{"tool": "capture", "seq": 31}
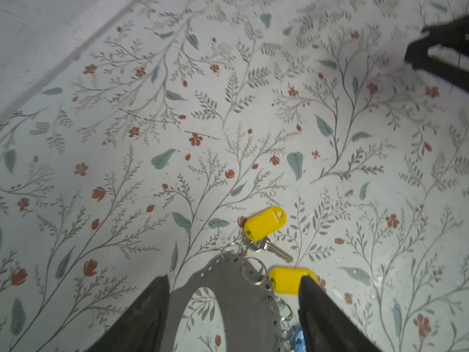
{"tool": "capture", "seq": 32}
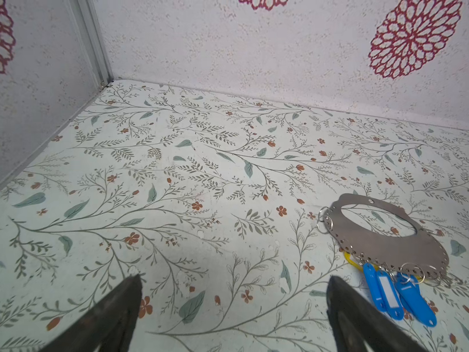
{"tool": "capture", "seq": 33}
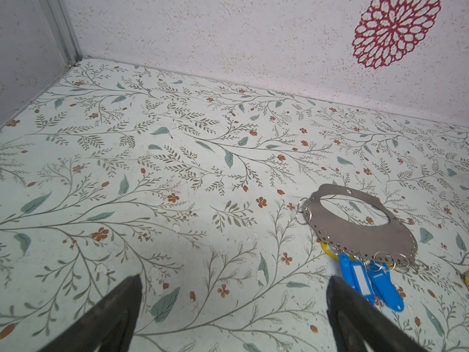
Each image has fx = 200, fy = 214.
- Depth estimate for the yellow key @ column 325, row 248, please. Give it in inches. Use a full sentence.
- The yellow key @ column 325, row 248 is at a depth of 10.4 inches.
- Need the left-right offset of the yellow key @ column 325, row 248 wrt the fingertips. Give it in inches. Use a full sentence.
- The left/right gap between the gripper fingers and the yellow key @ column 325, row 248 measures 5.0 inches right.
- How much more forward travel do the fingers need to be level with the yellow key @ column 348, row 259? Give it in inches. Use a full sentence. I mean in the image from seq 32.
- The yellow key @ column 348, row 259 lies ahead of the gripper tips, along the gripper axis, by 4.8 inches.
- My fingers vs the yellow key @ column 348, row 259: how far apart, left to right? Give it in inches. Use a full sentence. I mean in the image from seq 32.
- Seen from the wrist camera, the yellow key @ column 348, row 259 is offset from the fingertips by 6.1 inches right.
